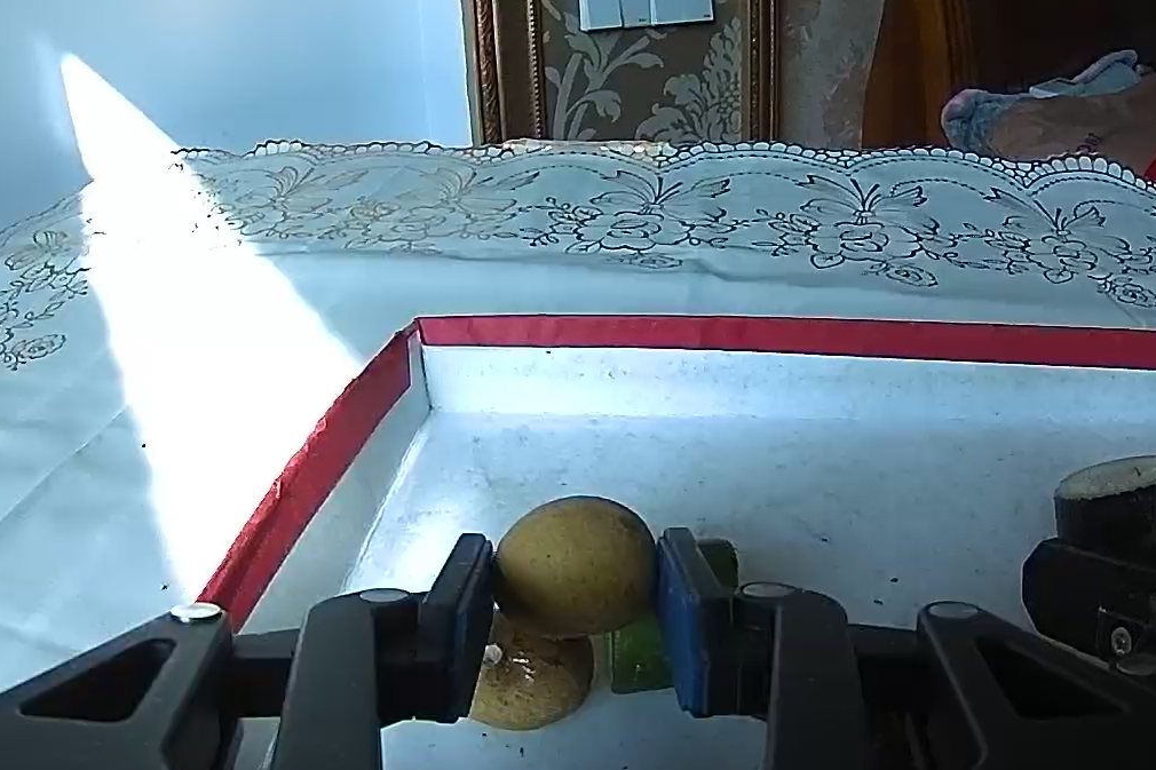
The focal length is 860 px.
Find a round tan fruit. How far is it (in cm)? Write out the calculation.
Pixel: (579, 556)
Endpoints: (575, 497), (575, 635)
Apparent span = 635 - 497 = 138 px
True span ~ 2.4 cm
Depth = focal length * true span / apparent span = 860 * 2.4 / 138 = 15.0 cm
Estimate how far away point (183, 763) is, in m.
0.067
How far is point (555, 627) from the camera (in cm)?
14.1
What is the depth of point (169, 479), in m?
0.258
